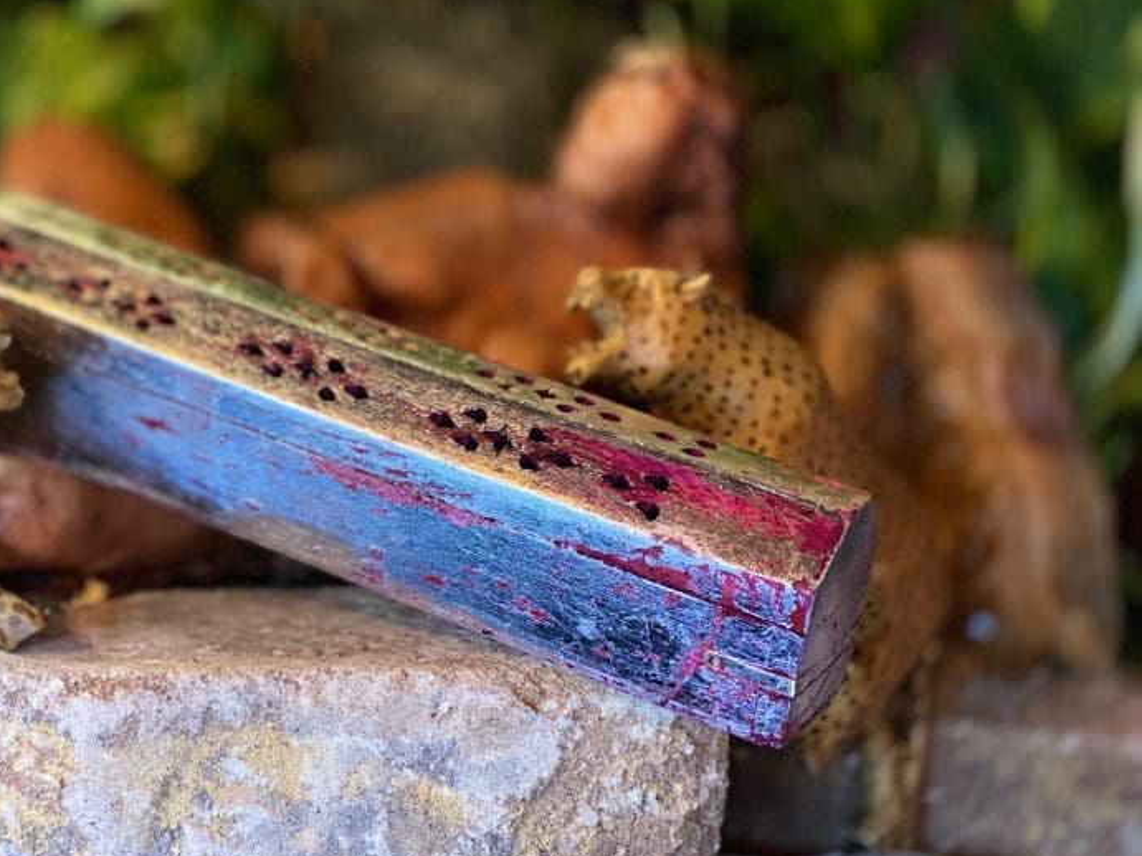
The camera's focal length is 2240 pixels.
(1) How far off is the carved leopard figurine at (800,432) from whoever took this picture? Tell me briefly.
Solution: From where the picture was taken, the carved leopard figurine at (800,432) is about 52.4cm away.
